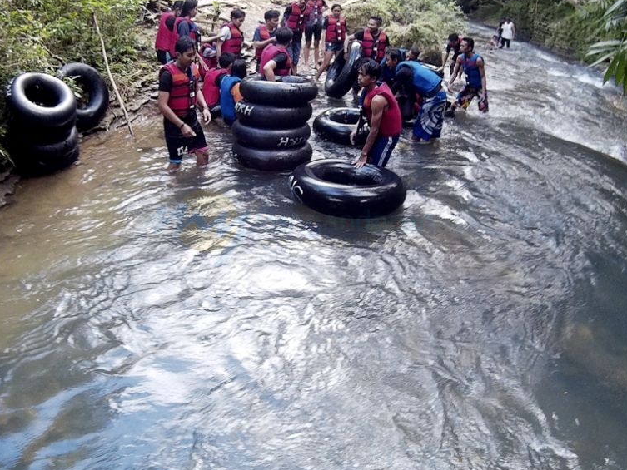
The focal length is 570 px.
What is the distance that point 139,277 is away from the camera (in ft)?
17.2

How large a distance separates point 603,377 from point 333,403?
85.8 inches

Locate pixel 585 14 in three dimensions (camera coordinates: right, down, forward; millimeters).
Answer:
(8017, -6512, 17010)

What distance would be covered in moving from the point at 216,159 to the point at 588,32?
49.1ft

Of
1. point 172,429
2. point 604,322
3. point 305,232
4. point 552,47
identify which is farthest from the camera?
point 552,47

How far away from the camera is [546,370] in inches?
179

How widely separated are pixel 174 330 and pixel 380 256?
2.35 meters

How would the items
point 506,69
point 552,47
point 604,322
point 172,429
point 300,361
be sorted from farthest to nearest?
point 552,47, point 506,69, point 604,322, point 300,361, point 172,429

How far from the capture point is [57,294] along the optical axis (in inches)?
193

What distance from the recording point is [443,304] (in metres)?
5.25

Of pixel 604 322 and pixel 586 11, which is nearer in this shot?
pixel 604 322

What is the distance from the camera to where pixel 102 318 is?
15.4ft

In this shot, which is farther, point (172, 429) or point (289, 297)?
point (289, 297)

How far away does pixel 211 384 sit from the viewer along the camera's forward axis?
4138mm

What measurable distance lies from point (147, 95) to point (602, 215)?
23.9 feet

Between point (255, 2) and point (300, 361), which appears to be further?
point (255, 2)

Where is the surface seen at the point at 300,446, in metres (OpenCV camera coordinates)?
(-0.09, 1.37, 3.69)

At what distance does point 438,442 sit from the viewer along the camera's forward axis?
3.80 m

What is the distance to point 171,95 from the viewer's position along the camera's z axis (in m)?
6.65

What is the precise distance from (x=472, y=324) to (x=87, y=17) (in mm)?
7868

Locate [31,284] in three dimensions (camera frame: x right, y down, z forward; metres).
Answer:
(-2.55, 0.44, 5.01)

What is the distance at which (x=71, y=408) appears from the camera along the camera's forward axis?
3.82 meters

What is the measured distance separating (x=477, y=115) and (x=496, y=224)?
5092 mm
